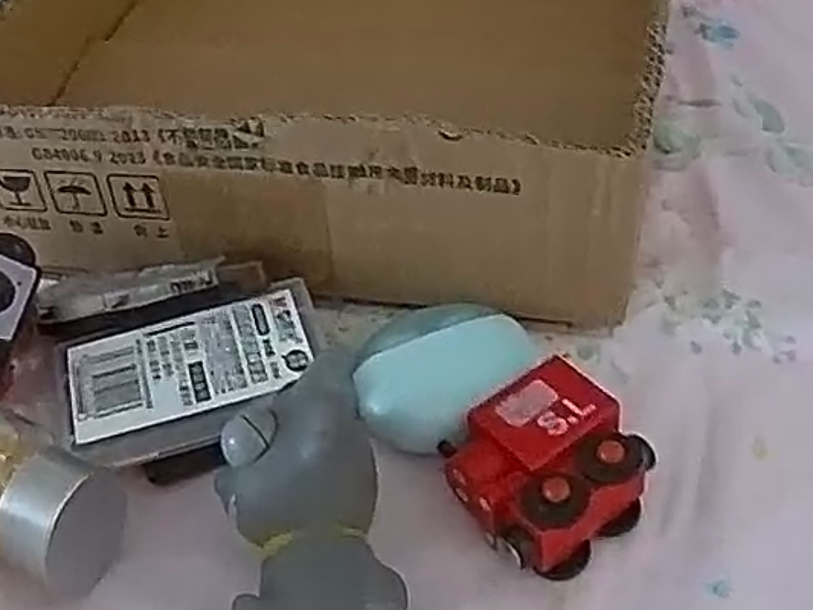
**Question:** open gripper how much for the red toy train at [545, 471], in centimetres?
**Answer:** 5.2 centimetres

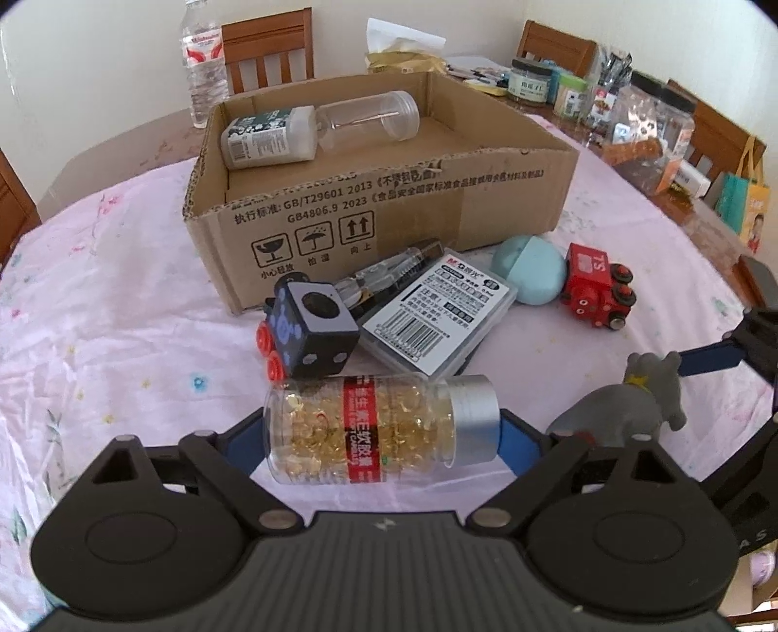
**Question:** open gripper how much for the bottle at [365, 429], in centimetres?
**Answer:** 3.9 centimetres

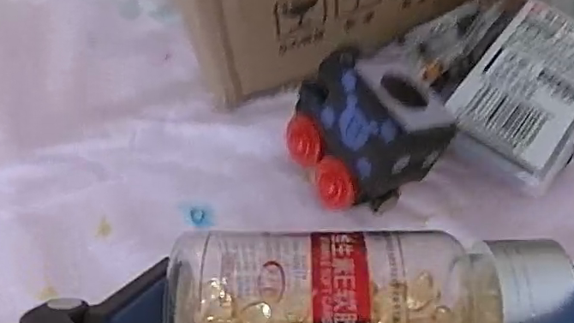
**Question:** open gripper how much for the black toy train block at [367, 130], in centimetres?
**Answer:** 5.2 centimetres

